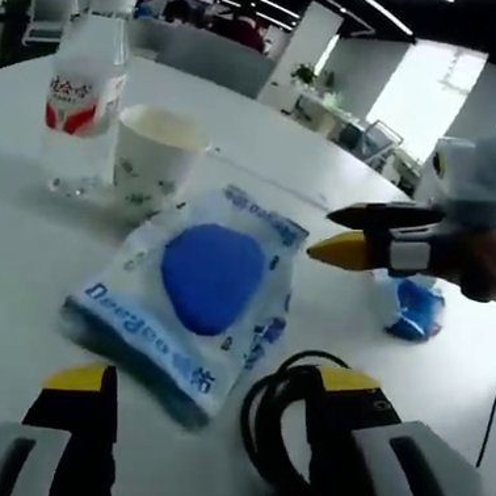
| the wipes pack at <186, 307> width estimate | 0.127 m. |
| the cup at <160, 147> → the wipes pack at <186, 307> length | 0.109 m. |
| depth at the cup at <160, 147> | 0.178 m. |
